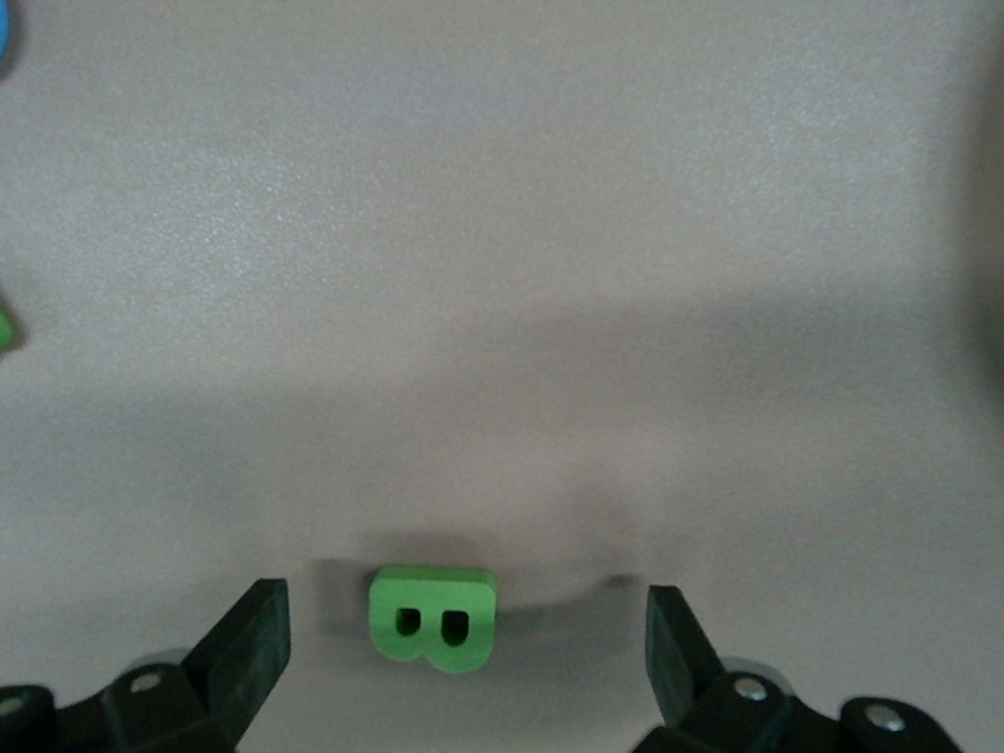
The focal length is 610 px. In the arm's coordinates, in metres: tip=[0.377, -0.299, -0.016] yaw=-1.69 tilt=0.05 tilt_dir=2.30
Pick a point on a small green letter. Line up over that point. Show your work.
Small green letter: pixel (433, 612)
Spot straight below the gripper: (468, 613)
Offset right in the picture ≈ -0.005 m
Offset up in the picture ≈ 0.011 m
Picture right, in the arm's axes = (cos(yaw), sin(yaw)) = (cos(-1.69), sin(-1.69)) = (-0.119, -0.993)
Picture up, in the arm's axes = (-sin(yaw), cos(yaw)) = (0.993, -0.119)
Move = offset right × picture right + offset up × picture up = -0.005 × (-0.119, -0.993) + 0.011 × (0.993, -0.119) = (0.012, 0.004) m
Goal = tip + move = (0.377, -0.299) + (0.012, 0.004) = (0.389, -0.295) m
Distance to move = √(0.012² + 0.004²) = 0.013 m
Already lined up (within 0.02 m)? 0.013 < 0.02, so yes
